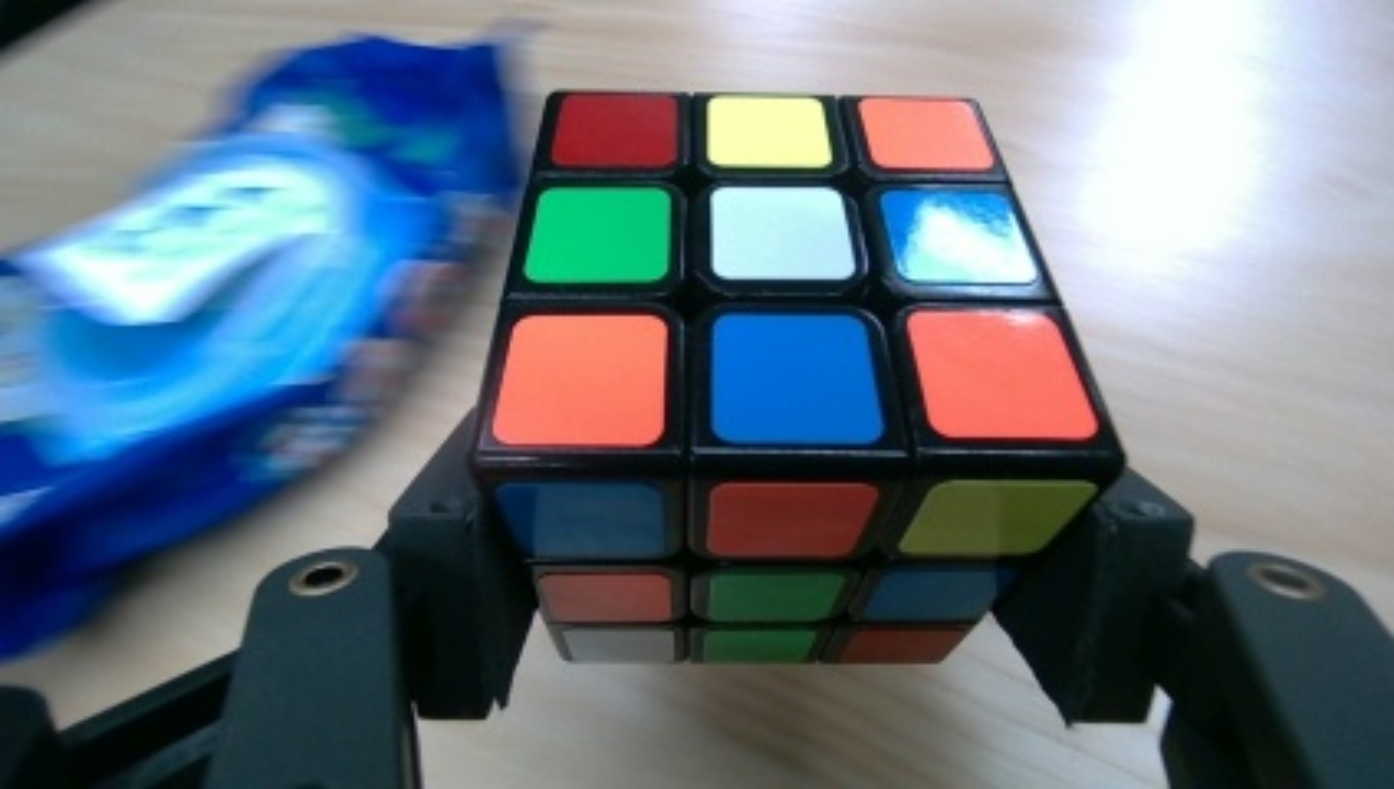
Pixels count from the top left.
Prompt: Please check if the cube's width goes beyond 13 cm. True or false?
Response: False

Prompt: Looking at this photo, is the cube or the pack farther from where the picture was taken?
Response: I'd go with the pack.

